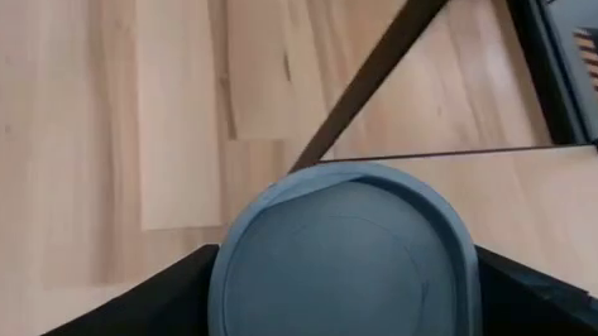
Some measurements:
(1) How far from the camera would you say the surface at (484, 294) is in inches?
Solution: 3.5
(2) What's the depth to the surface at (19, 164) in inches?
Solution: 8.2
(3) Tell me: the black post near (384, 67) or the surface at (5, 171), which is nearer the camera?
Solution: black post near (384, 67)
